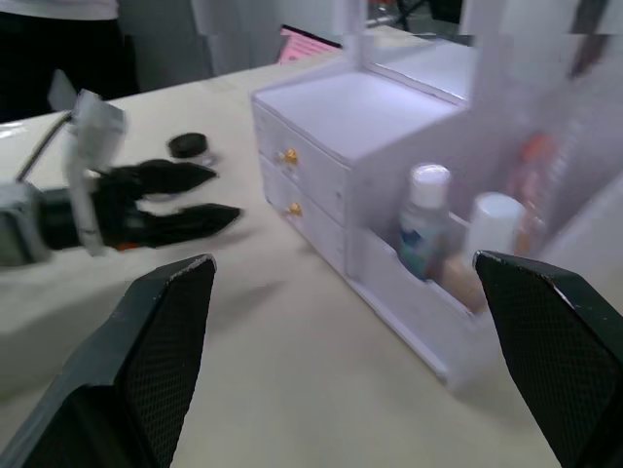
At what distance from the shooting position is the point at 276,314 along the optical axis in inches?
11.44

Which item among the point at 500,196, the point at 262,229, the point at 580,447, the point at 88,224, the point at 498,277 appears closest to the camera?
the point at 580,447

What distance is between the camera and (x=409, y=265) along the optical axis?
258mm

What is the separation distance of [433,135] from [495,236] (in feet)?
0.30

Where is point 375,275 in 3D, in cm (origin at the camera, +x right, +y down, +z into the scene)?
(4.6, 3.0, 27.3)

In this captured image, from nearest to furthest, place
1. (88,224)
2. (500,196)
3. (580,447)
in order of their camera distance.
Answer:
(580,447) → (500,196) → (88,224)

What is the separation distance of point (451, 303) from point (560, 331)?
0.487 ft

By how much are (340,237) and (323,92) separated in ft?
0.45

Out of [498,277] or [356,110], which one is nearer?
[498,277]

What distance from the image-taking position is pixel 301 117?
0.30 metres

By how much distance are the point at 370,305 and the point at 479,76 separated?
0.570ft

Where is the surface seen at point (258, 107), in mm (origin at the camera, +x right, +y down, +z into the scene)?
(-45, -110, 339)

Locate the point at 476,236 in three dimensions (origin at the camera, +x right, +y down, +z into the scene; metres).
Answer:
(0.088, 0.002, 0.202)

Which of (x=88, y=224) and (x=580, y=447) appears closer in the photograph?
(x=580, y=447)

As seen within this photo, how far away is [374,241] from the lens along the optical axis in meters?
0.26

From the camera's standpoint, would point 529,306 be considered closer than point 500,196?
Yes

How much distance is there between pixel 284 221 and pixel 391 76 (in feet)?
0.55

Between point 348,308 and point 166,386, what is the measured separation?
0.758 feet

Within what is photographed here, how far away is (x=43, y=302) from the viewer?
307mm

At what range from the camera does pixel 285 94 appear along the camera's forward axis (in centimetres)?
33.6

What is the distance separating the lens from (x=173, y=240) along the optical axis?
30.4 centimetres

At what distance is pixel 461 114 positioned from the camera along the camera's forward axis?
264mm

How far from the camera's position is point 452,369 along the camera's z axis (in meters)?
0.23
